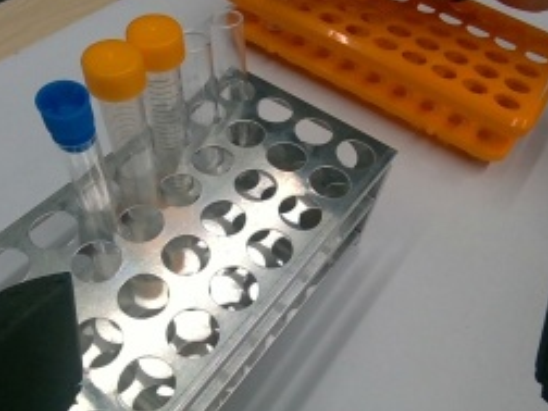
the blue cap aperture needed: 0.016 metres
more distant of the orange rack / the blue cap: the orange rack
